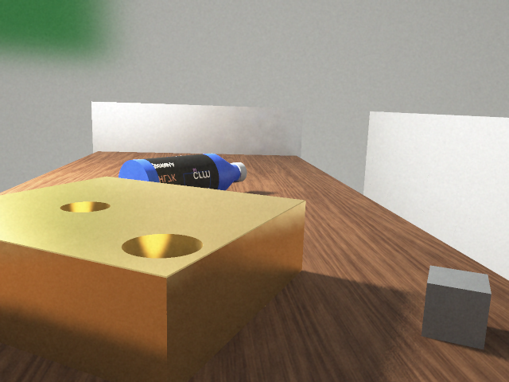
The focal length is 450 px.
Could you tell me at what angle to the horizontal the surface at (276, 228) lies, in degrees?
90°
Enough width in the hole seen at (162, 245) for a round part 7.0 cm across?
no
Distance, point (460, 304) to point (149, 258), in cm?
17.7 cm
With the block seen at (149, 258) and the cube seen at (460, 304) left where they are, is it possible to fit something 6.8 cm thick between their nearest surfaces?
yes
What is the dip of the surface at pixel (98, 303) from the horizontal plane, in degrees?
90°
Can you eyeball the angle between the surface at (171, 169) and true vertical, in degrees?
39°
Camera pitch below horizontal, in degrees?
11°
